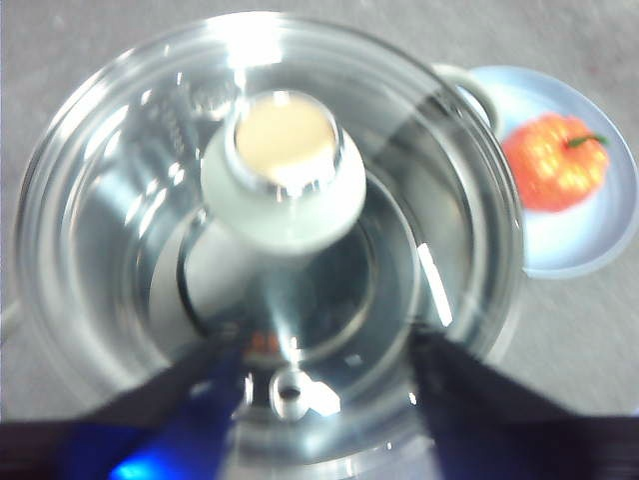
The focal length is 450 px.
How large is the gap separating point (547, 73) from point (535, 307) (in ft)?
0.815

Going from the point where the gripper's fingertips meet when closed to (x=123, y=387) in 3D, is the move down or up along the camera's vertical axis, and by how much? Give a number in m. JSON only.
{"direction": "down", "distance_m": 0.035}

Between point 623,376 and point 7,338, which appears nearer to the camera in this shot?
point 7,338

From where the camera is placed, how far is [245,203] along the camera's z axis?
0.188m

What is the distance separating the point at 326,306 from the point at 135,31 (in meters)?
0.326

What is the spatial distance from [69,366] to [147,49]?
0.169 metres

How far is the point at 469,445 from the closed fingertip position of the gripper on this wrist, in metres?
0.053

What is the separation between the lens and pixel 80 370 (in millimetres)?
193

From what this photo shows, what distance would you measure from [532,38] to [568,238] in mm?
229

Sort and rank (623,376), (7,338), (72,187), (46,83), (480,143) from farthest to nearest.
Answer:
(46,83) > (623,376) > (7,338) > (480,143) > (72,187)

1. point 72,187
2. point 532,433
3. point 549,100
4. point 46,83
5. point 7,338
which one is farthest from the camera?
point 549,100

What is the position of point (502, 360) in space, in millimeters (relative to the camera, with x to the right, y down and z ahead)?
(134, 92, 349)

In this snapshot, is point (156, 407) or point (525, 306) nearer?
point (156, 407)

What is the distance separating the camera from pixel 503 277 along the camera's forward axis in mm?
228

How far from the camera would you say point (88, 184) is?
0.243 metres

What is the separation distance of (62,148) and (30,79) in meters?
0.229

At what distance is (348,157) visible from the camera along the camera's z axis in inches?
7.75

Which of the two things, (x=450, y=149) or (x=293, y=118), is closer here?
(x=293, y=118)

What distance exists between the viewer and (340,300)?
30.4 cm

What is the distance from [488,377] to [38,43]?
0.483m

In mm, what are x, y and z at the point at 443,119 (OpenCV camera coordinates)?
(68, -71, 266)

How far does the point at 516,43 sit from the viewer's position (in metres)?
0.473

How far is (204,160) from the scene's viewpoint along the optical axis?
202mm

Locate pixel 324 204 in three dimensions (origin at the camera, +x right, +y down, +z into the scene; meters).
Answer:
(-0.001, -0.015, 0.190)

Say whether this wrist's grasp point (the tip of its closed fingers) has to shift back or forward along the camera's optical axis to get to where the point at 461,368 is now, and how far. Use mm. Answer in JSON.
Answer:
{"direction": "back", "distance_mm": 35}

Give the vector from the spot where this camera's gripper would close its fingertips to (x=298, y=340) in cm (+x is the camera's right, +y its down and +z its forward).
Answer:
(-1.9, 3.7, 15.9)

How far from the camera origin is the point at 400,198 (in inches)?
12.04
